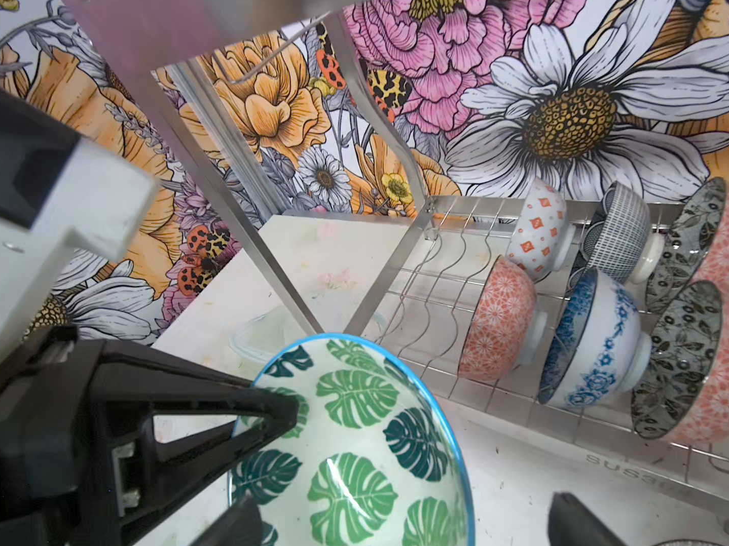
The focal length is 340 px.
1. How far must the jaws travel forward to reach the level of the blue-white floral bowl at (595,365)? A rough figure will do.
137 mm
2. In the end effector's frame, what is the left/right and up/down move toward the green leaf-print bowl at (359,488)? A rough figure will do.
23 mm to the left, 69 mm down
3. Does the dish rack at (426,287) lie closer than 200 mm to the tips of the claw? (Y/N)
N
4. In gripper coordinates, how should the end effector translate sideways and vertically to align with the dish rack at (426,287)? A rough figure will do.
37 mm to the right, 99 mm down
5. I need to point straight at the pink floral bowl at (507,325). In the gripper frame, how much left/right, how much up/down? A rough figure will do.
86 mm to the right, 42 mm down
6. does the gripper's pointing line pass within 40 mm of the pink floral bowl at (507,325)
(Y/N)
N
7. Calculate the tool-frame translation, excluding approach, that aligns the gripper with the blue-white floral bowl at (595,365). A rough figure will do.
136 mm to the right, 48 mm down
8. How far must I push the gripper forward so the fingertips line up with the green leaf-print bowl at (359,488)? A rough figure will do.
62 mm
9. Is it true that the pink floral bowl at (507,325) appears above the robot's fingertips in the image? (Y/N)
Y
